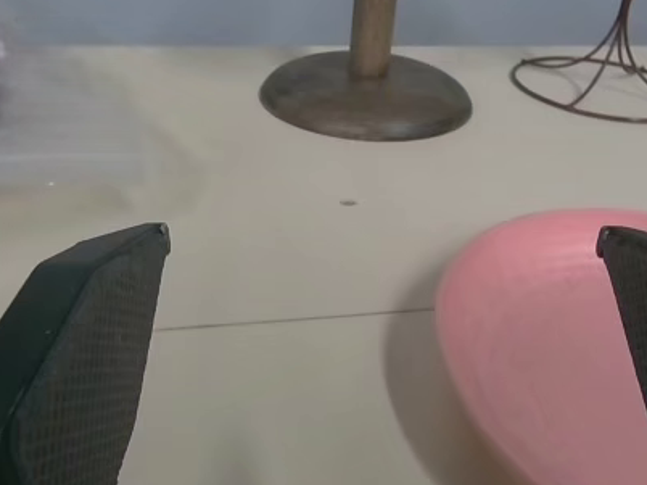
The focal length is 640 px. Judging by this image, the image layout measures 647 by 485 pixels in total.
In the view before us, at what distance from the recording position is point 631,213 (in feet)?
1.073

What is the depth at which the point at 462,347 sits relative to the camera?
0.831 ft

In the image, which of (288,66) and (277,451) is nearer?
(277,451)

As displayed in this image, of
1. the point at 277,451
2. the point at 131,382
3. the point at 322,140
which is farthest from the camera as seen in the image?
the point at 322,140

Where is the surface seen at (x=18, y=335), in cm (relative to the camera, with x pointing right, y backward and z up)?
(-3.1, -6.7, -1.0)

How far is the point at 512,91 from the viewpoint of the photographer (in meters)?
0.548

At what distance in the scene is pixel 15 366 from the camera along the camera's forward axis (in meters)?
0.064

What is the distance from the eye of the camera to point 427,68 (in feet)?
1.770

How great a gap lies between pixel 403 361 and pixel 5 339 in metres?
0.213

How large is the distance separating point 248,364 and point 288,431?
0.037 meters

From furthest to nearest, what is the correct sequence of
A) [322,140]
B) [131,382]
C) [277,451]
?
[322,140] > [277,451] > [131,382]

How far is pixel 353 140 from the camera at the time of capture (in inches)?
18.11

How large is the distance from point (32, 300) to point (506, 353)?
221mm

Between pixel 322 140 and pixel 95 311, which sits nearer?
pixel 95 311

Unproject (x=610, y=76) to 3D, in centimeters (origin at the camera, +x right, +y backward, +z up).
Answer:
(26.7, -58.1, 15.4)

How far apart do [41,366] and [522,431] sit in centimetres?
19.7

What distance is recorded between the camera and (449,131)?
477mm

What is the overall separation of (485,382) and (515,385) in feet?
0.044

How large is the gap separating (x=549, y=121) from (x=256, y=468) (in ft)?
1.248

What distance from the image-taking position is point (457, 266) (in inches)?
11.34

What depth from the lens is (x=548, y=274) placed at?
1.001ft

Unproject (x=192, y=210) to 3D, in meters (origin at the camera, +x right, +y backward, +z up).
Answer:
(-0.074, -0.365, 0.019)

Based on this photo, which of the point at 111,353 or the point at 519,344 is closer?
the point at 111,353
